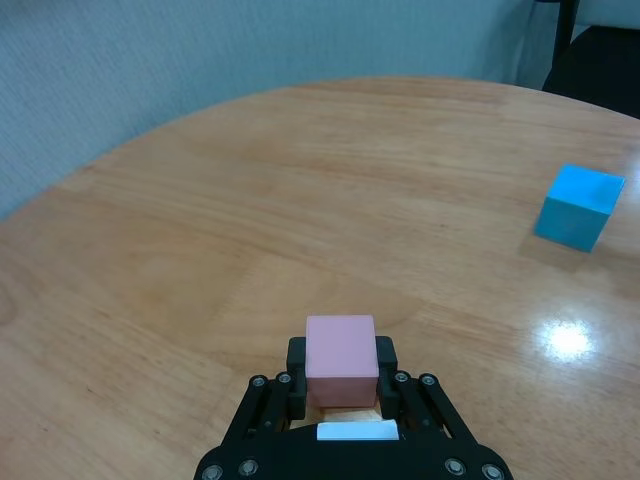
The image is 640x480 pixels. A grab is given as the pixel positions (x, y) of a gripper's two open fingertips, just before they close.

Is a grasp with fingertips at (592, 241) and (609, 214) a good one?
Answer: No

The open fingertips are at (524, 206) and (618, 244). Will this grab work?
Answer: Yes

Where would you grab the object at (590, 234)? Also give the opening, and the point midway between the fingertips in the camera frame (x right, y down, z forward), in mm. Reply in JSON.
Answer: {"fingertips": [[524, 202], [627, 235]], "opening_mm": 53, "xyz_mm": [145, -15, 220]}

